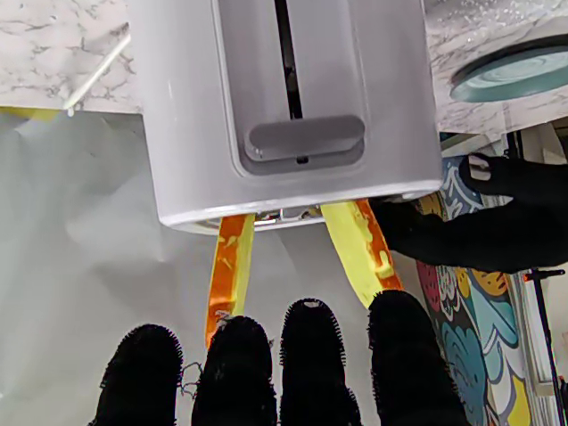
- what is the distance from camera to the surface at [325, 240] minus the distance to the surface at [227, 241]
(Unit: mm)
- 813 millimetres.
